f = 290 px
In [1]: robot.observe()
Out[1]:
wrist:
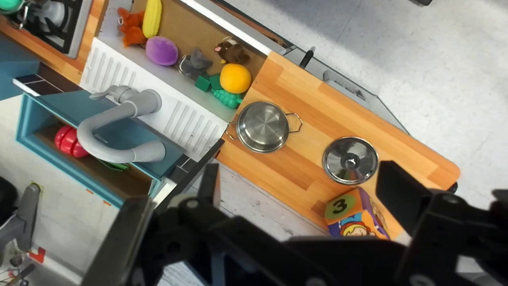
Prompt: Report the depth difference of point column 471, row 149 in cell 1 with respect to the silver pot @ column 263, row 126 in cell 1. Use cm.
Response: around 52.9 cm

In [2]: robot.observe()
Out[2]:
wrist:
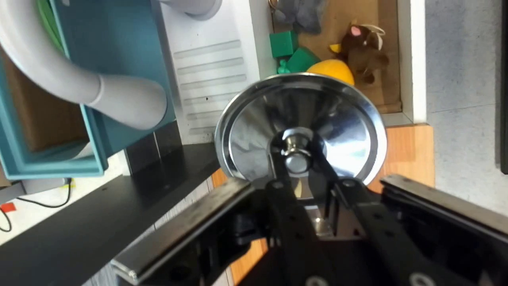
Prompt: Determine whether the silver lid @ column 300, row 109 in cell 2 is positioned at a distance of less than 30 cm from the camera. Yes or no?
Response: yes

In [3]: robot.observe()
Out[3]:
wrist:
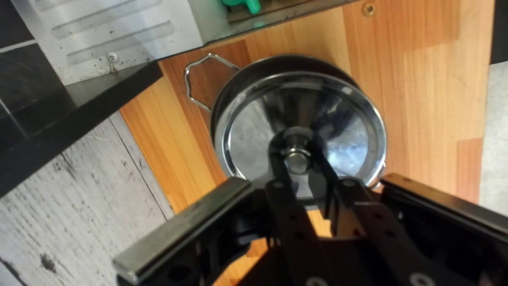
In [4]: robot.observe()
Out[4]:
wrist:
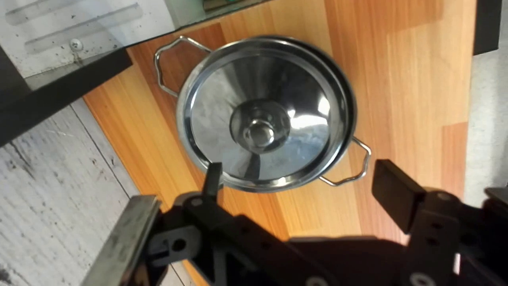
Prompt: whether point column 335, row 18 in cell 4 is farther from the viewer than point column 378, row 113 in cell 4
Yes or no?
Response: no

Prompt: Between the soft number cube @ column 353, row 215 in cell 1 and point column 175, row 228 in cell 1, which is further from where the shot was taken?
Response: the soft number cube @ column 353, row 215 in cell 1

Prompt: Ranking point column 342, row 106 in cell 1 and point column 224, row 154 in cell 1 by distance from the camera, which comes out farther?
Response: point column 224, row 154 in cell 1

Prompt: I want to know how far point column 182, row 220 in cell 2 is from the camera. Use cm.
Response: around 10.1 cm

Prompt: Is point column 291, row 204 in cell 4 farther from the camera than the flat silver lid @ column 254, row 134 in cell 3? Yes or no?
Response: yes

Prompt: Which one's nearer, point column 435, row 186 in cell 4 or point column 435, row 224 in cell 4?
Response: point column 435, row 224 in cell 4

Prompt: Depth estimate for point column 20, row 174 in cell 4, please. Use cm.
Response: around 15.5 cm

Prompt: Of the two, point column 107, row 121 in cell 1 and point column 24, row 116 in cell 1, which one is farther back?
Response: point column 24, row 116 in cell 1

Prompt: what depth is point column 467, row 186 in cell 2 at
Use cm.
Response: around 87.0 cm

